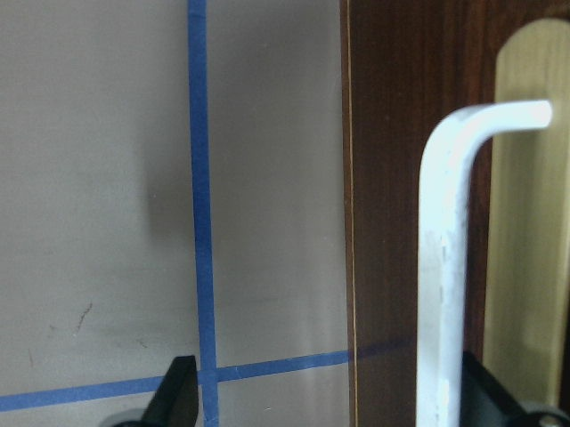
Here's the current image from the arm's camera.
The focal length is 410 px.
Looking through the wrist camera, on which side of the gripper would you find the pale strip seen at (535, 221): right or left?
right

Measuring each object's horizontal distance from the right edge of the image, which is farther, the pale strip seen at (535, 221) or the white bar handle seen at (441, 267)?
the white bar handle

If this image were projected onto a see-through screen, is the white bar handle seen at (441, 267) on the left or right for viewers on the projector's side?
right

